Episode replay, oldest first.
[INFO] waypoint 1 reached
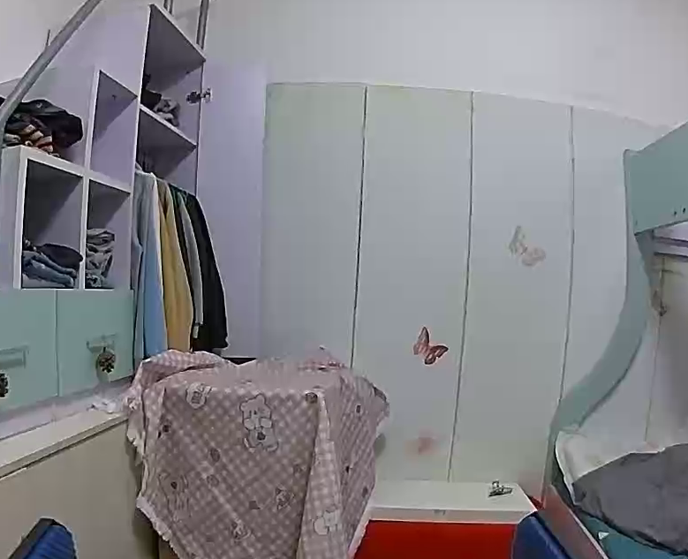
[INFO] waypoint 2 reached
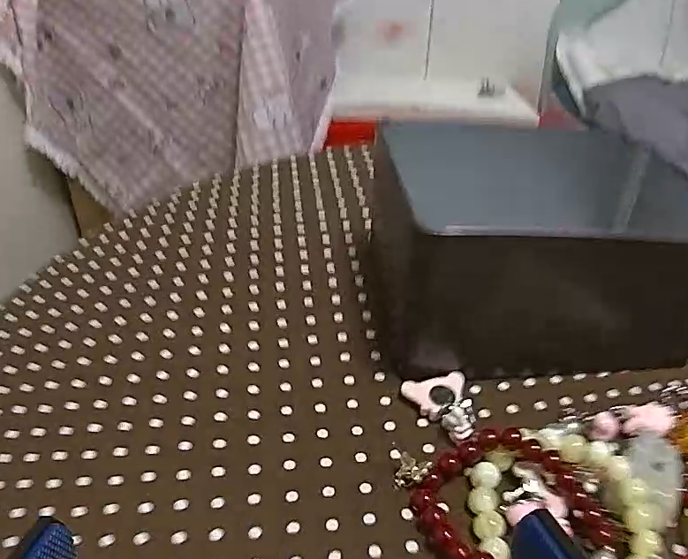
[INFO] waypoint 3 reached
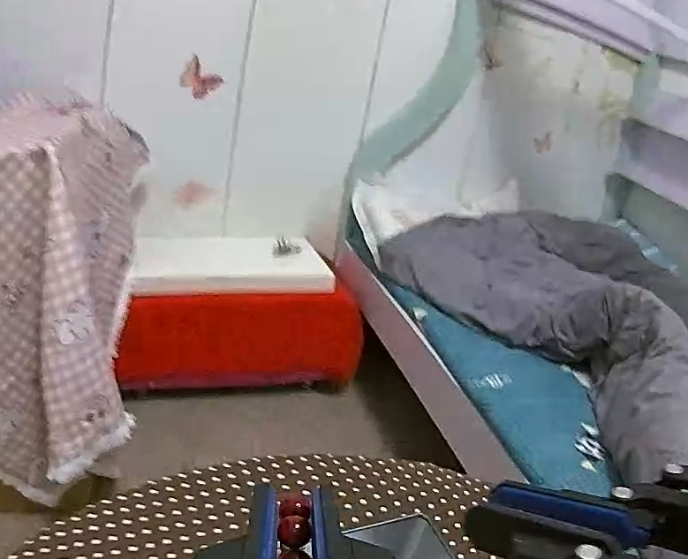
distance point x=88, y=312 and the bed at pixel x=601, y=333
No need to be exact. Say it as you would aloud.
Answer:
One hundred four centimetres
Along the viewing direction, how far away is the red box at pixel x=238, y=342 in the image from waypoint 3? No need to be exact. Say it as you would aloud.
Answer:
One hundred forty-five centimetres
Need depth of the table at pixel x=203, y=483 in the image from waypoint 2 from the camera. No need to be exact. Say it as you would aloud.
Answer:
Sixteen centimetres
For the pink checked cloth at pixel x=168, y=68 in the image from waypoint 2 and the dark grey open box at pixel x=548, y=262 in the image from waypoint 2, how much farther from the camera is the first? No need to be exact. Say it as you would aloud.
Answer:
Seventy centimetres
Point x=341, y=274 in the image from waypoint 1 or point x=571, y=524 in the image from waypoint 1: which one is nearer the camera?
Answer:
Point x=571, y=524 in the image from waypoint 1
